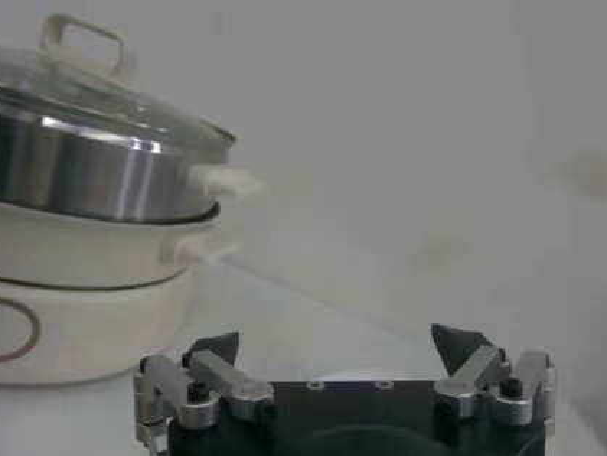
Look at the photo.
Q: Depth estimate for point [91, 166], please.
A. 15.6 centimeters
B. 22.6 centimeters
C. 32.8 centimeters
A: C
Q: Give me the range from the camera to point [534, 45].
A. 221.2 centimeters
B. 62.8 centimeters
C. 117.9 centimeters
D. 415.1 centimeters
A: B
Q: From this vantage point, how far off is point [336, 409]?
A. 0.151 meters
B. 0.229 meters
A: A
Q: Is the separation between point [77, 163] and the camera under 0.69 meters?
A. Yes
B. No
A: A
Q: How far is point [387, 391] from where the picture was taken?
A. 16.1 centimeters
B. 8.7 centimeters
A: A
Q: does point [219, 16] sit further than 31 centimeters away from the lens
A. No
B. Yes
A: B
